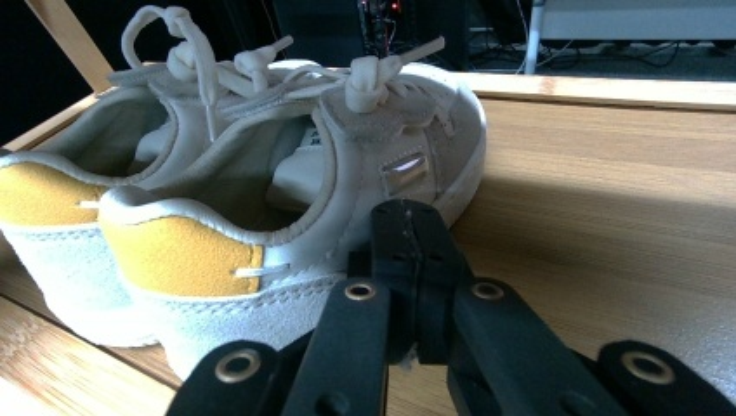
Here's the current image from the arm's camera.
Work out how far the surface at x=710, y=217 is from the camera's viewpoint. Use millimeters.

132mm.

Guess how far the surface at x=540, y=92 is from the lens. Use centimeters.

20.0cm.

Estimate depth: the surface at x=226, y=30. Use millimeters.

1387mm.

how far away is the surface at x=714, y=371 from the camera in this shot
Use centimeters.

9.9cm.

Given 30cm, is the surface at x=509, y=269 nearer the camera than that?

Yes.

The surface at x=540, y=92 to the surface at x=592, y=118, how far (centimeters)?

3.1cm.

